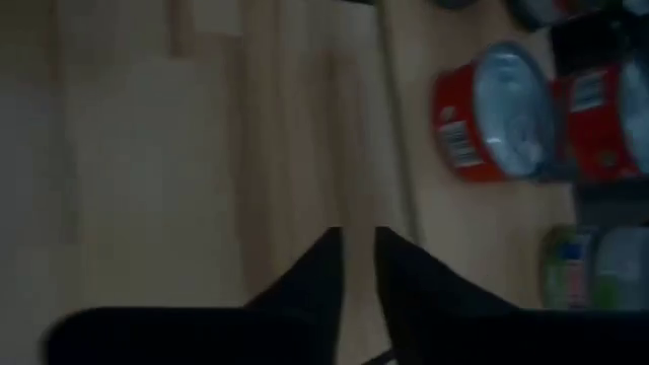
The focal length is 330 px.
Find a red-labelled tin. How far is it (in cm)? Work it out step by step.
Pixel: (494, 117)
Endpoints: (487, 50), (498, 179)
Apparent span = sqrt((498 - 487)^2 + (179 - 50)^2) = 129 px
Actual span: about 7.7 cm
Distance = focal length * actual span / apparent span = 330 * 7.7 / 129 = 19.7 cm
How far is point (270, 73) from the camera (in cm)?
31.2
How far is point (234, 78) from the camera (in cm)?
29.4
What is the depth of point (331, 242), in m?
0.092
